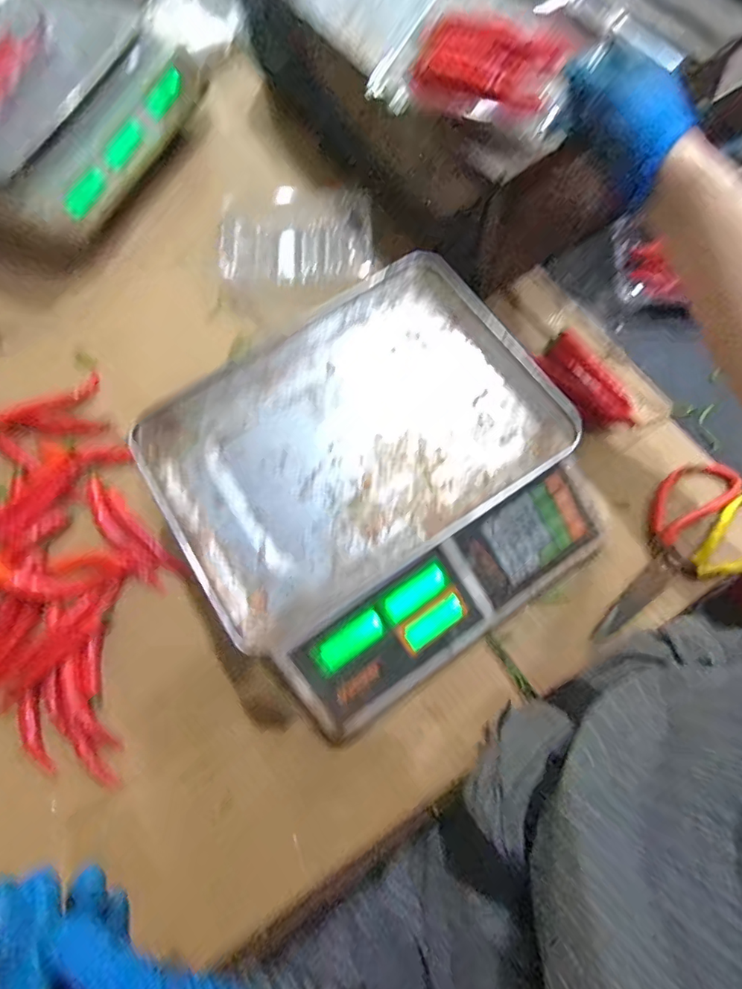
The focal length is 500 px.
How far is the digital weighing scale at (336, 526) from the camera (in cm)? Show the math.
Edges: (221, 629), (550, 380)
Real span: about 37.8 cm
Apparent span = sqrt((550 - 221)^2 + (629 - 380)^2) = 413 px
Depth = focal length * real span / apparent span = 500 * 37.8 / 413 = 45.8 cm
